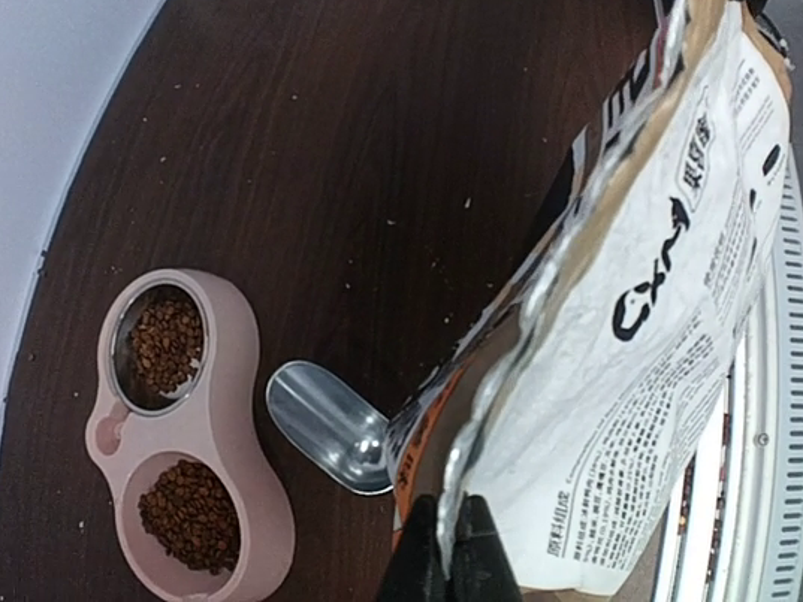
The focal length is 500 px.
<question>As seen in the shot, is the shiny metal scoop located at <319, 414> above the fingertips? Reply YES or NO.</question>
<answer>YES</answer>
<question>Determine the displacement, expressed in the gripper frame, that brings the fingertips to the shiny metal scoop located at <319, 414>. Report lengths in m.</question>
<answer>left 0.091 meters / down 0.152 meters / forward 0.197 meters</answer>
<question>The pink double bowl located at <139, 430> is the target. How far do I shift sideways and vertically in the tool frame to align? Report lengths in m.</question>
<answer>left 0.254 meters / down 0.186 meters</answer>
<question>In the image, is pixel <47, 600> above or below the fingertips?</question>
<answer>below</answer>
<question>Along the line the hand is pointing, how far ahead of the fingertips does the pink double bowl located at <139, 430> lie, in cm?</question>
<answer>~19.3 centimeters</answer>
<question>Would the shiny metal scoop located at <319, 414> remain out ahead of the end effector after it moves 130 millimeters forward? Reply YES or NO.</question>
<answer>YES</answer>
